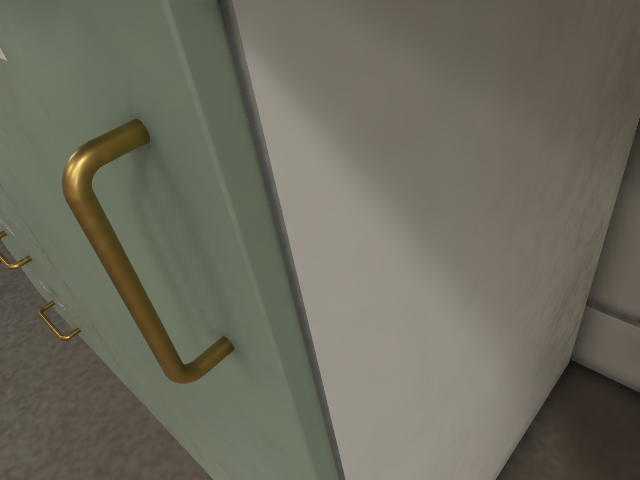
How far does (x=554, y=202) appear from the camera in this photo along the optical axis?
46.8cm

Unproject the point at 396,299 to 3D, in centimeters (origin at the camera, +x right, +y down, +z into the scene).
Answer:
(4.6, 3.5, 29.3)

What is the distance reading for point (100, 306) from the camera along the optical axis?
0.552 m

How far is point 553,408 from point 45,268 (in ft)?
2.859

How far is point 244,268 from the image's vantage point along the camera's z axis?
0.196m

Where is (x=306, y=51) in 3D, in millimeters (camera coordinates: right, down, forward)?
(-5, -66, 171)

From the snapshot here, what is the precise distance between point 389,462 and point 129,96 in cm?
33.1

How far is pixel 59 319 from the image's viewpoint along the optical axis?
122.4cm

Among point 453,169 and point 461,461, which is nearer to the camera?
point 453,169

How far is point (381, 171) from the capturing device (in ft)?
0.763

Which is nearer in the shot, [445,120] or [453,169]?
[445,120]

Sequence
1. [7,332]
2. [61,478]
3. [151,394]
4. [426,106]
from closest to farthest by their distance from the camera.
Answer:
[426,106]
[151,394]
[61,478]
[7,332]

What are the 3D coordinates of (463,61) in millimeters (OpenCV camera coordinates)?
(74, -91, 252)

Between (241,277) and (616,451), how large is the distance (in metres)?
0.846

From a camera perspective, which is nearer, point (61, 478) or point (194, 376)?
point (194, 376)

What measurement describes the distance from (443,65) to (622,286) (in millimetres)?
709

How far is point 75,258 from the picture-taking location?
0.485 meters

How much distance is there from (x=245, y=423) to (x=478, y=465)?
42.3cm

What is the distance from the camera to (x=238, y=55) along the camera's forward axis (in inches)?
6.14

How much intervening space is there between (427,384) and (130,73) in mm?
315

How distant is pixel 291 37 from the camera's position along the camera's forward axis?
164 millimetres

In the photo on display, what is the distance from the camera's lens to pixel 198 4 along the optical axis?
0.458ft

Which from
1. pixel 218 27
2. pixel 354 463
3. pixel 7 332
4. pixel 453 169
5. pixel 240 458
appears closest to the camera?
pixel 218 27
